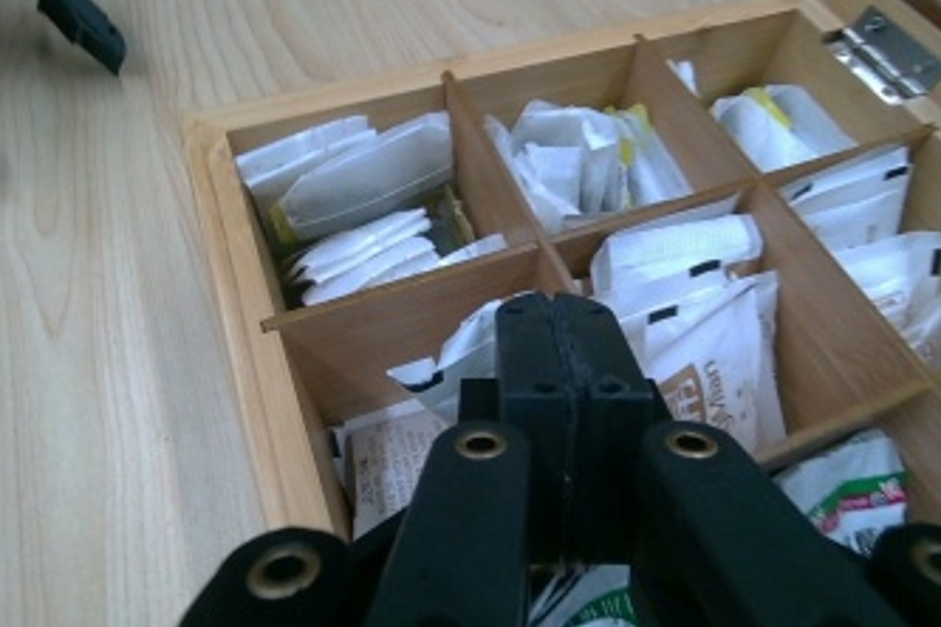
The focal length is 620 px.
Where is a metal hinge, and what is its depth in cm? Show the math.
Position in the image: (880, 52)
Edges: (866, 80), (907, 34)
Apparent span = sqrt((907 - 866)^2 + (80 - 34)^2) = 62 px
True span: about 2.0 cm
Distance from the camera = focal length * true span / apparent span = 620 * 2.0 / 62 = 20.0 cm
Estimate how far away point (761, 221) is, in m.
0.179
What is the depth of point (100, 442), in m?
0.199
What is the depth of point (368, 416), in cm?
19.6
